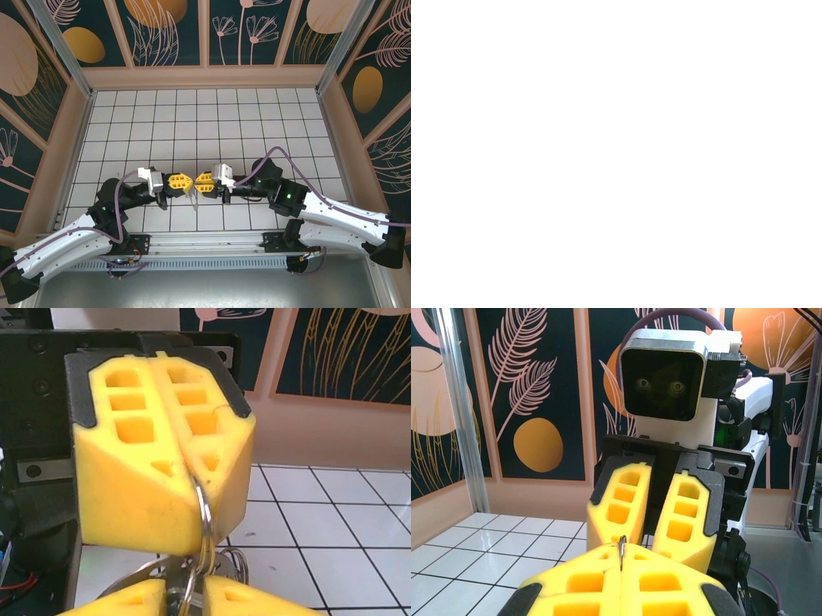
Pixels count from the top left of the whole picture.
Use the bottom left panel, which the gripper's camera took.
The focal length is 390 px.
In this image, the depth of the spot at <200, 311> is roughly 62.7 centimeters.
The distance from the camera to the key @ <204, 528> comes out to 8.4 centimeters.
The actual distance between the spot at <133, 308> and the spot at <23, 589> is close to 36.6 centimeters.
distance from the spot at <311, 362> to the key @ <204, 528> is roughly 68.4 centimeters
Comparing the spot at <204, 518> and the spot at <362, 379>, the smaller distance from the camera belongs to the spot at <204, 518>.
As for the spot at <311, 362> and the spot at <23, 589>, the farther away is the spot at <311, 362>.
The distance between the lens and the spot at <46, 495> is 35.4 centimeters.
